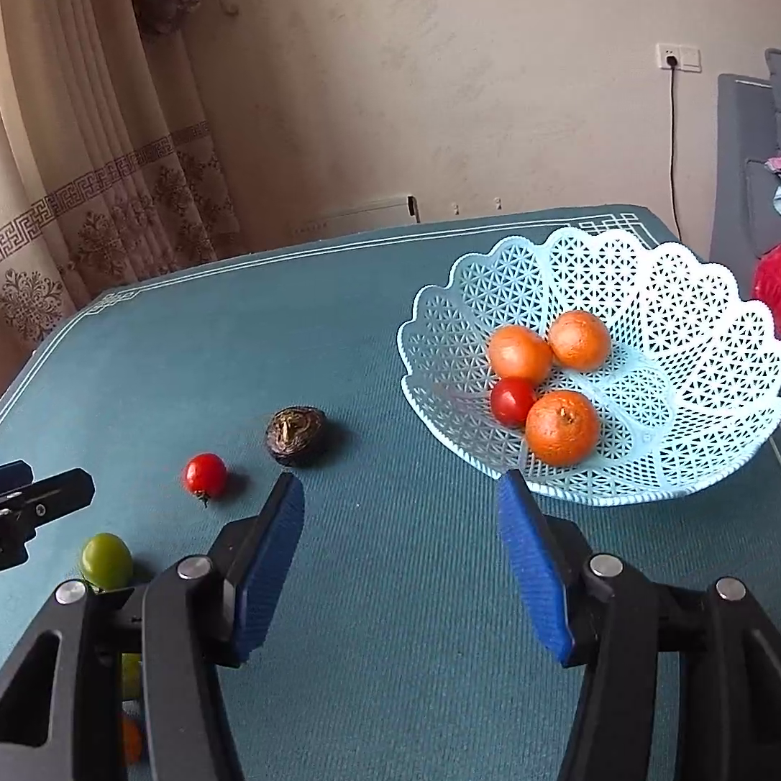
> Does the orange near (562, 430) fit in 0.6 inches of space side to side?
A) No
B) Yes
A)
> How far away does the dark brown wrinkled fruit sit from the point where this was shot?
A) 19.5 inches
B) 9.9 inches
B)
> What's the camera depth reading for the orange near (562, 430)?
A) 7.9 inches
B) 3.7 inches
A)
